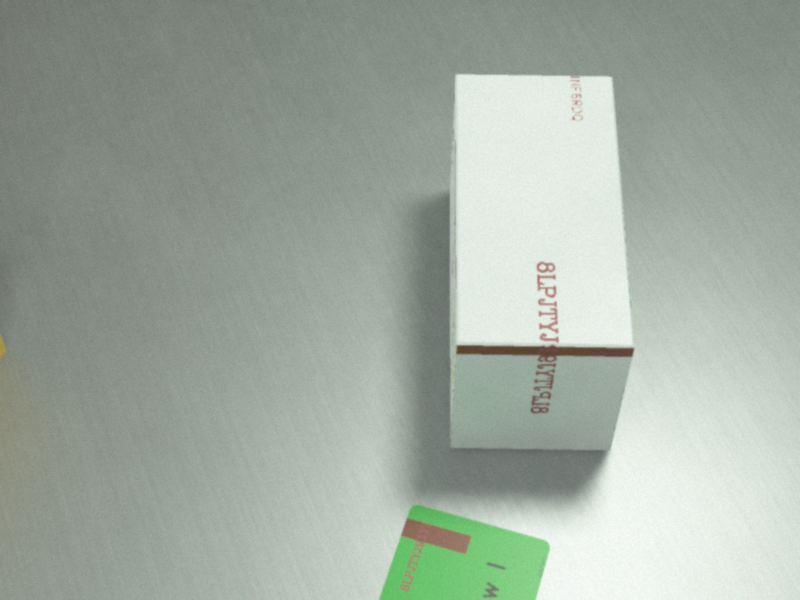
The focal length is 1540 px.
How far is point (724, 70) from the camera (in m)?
0.705
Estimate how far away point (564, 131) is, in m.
0.586
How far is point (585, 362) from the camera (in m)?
0.540
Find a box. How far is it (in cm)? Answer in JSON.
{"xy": [537, 264], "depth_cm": 55.1}
